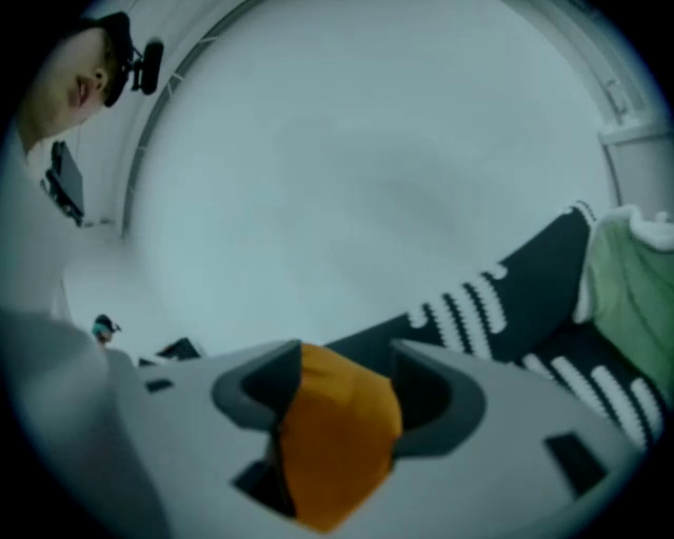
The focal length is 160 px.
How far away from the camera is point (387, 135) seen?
36.7cm

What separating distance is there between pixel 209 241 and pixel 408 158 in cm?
87.8

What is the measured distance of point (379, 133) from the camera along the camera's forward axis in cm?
37.0

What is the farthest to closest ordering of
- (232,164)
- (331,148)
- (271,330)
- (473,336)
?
(271,330), (232,164), (331,148), (473,336)

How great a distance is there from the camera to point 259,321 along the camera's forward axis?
26.02 inches

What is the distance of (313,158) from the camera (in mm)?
430

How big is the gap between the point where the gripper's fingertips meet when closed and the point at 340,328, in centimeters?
47.9

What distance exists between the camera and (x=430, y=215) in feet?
1.293

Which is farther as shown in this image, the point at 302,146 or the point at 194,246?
the point at 194,246

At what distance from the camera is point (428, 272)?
43.0 centimetres

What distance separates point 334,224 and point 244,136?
1.702 ft

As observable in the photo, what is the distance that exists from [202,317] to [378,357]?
1.112m

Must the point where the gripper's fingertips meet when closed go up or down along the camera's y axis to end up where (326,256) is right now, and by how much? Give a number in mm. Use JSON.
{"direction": "up", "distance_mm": 82}

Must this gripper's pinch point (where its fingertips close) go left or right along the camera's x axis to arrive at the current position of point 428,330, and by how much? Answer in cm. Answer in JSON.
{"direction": "right", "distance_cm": 24.8}

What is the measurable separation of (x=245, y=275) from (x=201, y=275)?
385 mm

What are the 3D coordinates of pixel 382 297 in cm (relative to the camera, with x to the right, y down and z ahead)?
(12.9, 10.0, 48.2)

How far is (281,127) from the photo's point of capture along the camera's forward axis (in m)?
0.423

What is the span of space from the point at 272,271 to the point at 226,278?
11.60 inches

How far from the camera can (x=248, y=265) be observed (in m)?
0.594

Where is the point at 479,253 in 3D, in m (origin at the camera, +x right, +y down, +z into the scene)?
(0.403, -0.036, 0.377)

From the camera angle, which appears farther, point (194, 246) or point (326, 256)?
point (194, 246)

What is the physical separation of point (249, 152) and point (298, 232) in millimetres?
379

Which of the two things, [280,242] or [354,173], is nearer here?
[354,173]

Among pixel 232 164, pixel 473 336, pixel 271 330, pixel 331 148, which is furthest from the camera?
pixel 271 330

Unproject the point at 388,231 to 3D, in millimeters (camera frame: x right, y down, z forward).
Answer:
(131, -97, 433)

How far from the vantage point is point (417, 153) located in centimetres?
36.1

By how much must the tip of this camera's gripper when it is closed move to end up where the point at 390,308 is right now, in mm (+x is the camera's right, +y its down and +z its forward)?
(162, 86, 378)
